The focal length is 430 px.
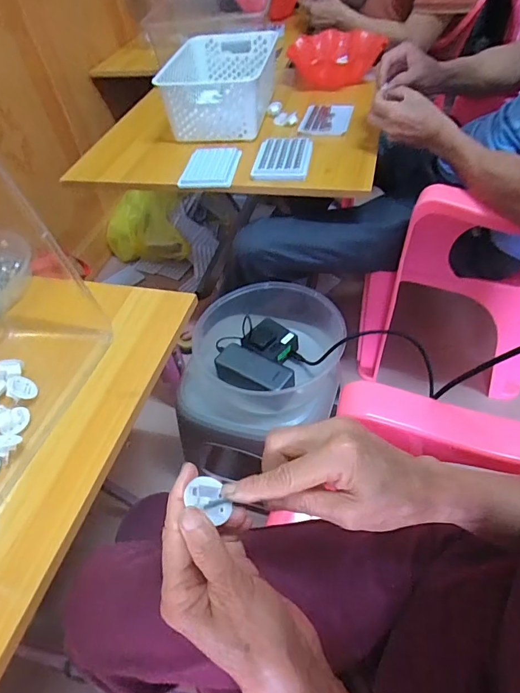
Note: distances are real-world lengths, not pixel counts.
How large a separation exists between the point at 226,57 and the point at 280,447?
3.606ft

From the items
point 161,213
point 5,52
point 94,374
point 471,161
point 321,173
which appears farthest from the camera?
point 161,213

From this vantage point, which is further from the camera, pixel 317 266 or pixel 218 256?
pixel 218 256

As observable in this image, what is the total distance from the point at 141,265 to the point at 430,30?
1061 mm

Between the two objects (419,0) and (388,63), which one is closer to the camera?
(388,63)

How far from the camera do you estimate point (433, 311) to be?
3.700ft

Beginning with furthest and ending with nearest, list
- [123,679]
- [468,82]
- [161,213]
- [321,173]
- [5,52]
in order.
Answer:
[161,213] → [5,52] → [468,82] → [321,173] → [123,679]

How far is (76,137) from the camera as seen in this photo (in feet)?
4.31

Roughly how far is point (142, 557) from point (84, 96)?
1.45 metres

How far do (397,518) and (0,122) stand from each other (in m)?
1.32

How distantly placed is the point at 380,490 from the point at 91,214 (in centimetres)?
142.4

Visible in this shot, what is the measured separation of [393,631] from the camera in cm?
35.2

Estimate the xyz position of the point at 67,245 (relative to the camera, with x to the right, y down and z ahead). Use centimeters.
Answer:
(-63.9, -33.1, 144.0)

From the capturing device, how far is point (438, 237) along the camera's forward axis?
73.9 centimetres

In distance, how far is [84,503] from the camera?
1.370 feet

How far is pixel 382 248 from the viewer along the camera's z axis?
798 millimetres

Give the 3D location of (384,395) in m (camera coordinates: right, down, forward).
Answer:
(0.135, 0.055, 0.458)

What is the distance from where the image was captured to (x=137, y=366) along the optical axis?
519 mm

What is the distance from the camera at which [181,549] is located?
249 mm

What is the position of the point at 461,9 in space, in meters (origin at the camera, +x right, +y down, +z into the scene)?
(0.512, -0.851, 1.112)

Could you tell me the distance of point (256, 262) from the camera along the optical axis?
81.0cm

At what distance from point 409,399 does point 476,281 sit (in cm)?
50.1

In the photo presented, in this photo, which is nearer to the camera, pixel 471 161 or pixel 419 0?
pixel 471 161
